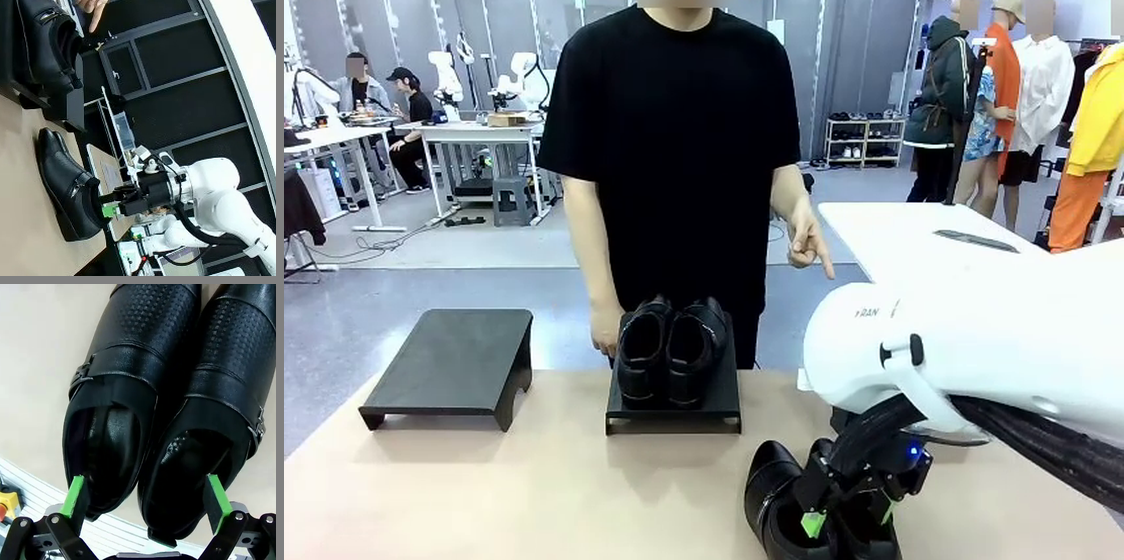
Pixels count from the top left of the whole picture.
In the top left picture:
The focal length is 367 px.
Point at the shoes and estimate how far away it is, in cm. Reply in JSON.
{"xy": [69, 188], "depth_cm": 79.5}
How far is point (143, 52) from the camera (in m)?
4.88
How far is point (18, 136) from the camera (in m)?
0.73
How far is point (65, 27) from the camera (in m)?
0.63
